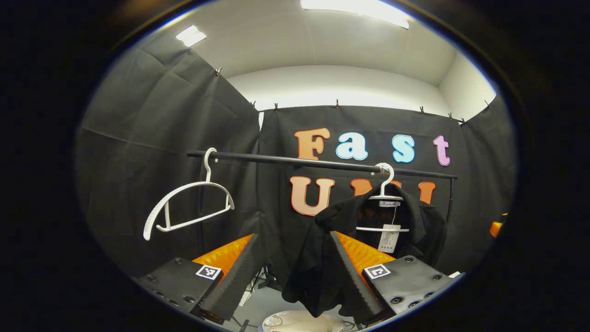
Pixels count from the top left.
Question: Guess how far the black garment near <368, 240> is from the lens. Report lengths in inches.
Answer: About 12.6 in.

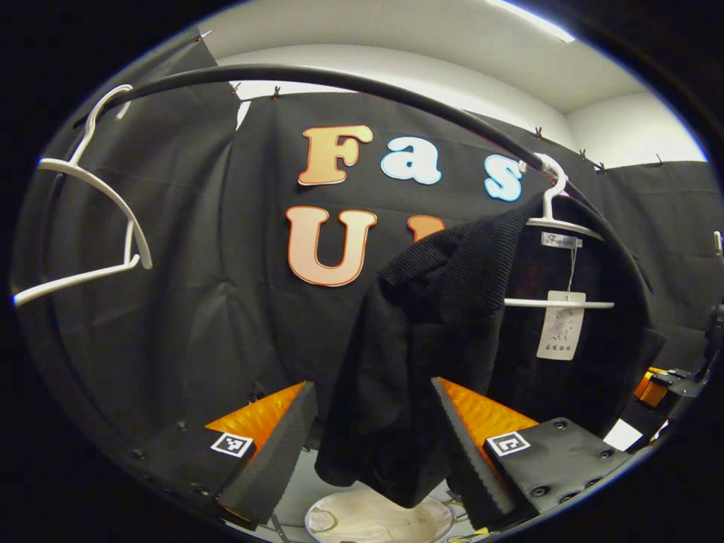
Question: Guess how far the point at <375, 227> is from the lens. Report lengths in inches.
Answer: About 35.8 in.

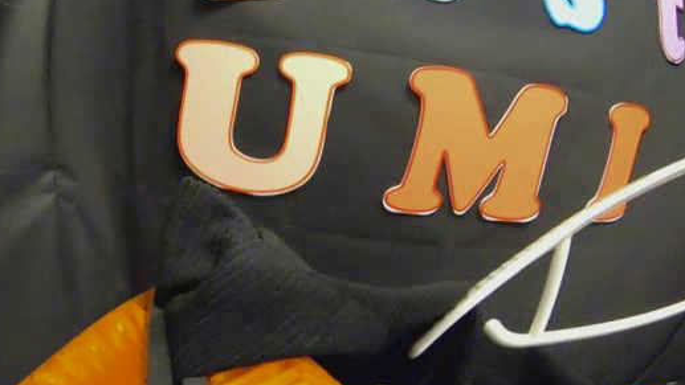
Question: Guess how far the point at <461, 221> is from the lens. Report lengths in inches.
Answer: About 35.4 in.

